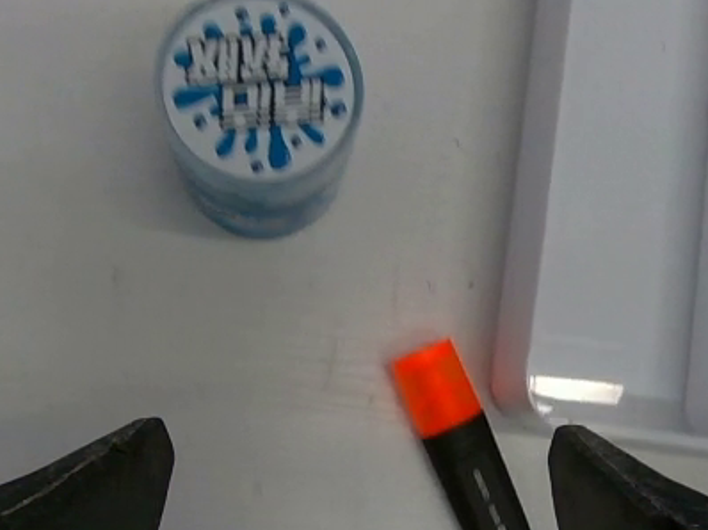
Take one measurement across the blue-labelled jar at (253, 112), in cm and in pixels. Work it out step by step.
Real size ≈ 6.1 cm
Edges: (170, 135), (362, 83)
Apparent size = √((362 - 170)² + (135 - 83)²) = 199 px
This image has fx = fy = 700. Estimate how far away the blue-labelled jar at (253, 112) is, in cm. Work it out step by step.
Distance = focal length · real size / apparent size = 700 · 6.1 / 199 = 21.5 cm
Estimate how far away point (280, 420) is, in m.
0.275
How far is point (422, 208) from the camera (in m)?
0.290
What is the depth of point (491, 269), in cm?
29.3
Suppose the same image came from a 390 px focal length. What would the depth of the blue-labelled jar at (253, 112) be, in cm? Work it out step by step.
Distance = focal length · real size / apparent size = 390 · 6.1 / 199 = 12.0 cm
